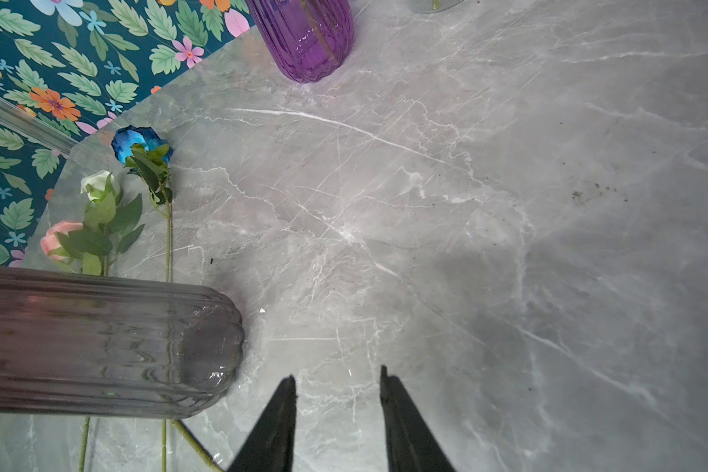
Input: From the wrist cam's point of view, where is the purple vase relative to the gripper's aim, horizontally and vertically?
a. 29 millimeters left, then 140 millimeters up
b. 29 millimeters left, then 140 millimeters down
c. 29 millimeters right, then 140 millimeters down
d. 29 millimeters right, then 140 millimeters up
Output: a. 29 millimeters left, then 140 millimeters up
Input: Report the depth value at the purple vase.
a. 196 millimeters
b. 306 millimeters
Output: b. 306 millimeters
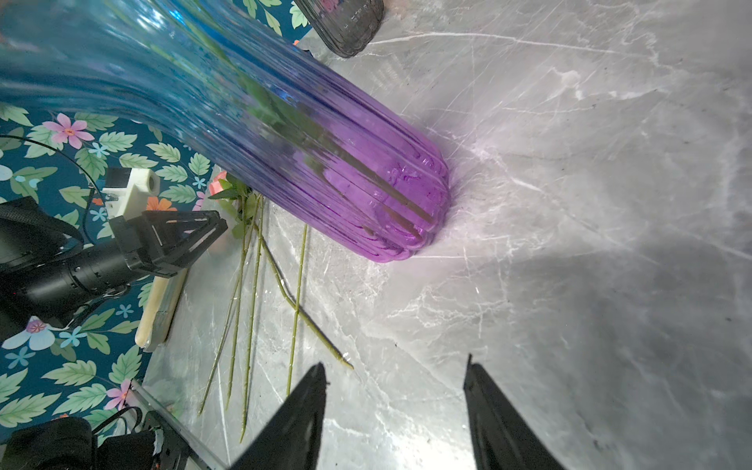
Input: From the wrist cam's point of view, where is the vase at (184, 67) relative to the gripper's aim, horizontally and vertically?
a. 98 millimeters left, then 94 millimeters down
b. 98 millimeters left, then 94 millimeters up
c. 98 millimeters right, then 94 millimeters down
d. 98 millimeters right, then 94 millimeters up
Output: b. 98 millimeters left, then 94 millimeters up
Input: Report the depth value at the vase at (184, 67).
a. 90 millimeters
b. 126 millimeters
c. 64 millimeters
Output: b. 126 millimeters
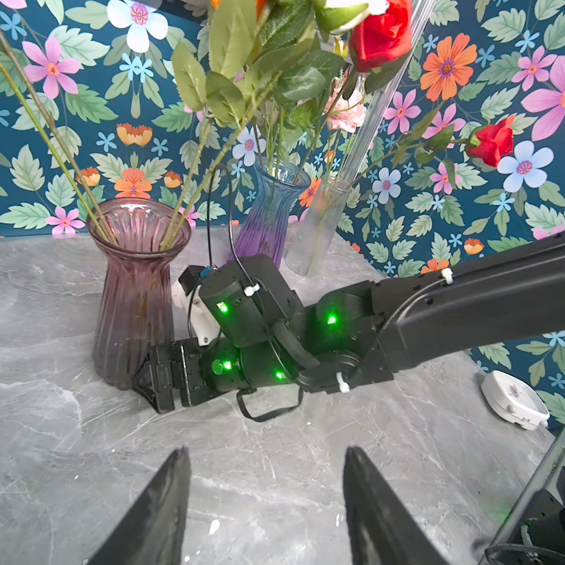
Input: Report the depth value at the vase at (135, 324).
a. 751 millimeters
b. 358 millimeters
c. 1574 millimeters
Output: b. 358 millimeters
